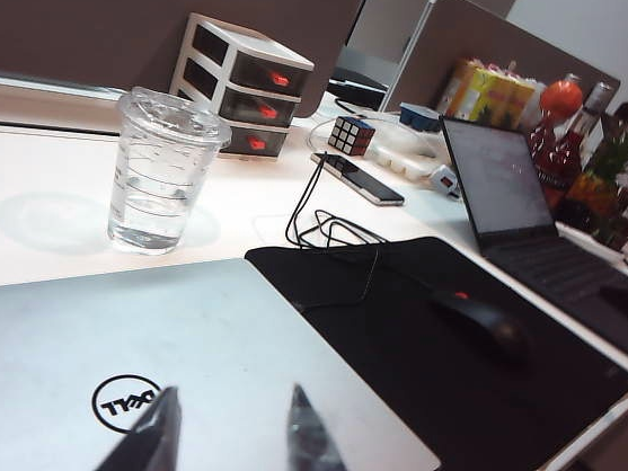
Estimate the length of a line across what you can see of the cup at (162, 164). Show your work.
Actual size ≈ 14.0 cm
Edge pixels: (141, 253), (179, 98)
Size in the image = sqrt((179 - 141)^2 + (253 - 98)^2) = 160 px
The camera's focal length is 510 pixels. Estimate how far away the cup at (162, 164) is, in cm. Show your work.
Depth = focal length * actual size / size in the image = 510 * 14.0 / 160 = 44.6 cm
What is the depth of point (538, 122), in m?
1.18
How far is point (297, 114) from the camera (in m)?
1.00
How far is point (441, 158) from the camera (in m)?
1.07
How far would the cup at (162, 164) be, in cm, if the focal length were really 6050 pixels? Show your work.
Depth = focal length * actual size / size in the image = 6050 * 14.0 / 160 = 529.4 cm
